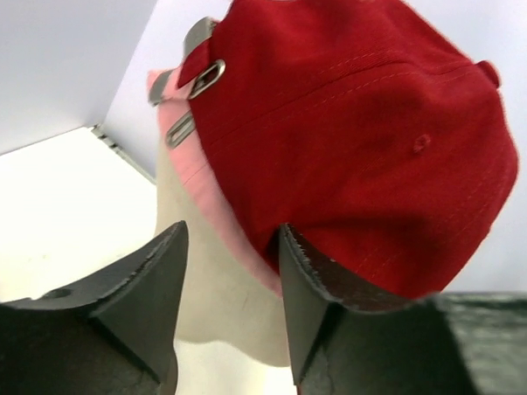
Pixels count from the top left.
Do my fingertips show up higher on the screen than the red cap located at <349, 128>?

no

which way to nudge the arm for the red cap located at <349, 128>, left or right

right

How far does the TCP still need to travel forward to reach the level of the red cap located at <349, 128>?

1.1 in

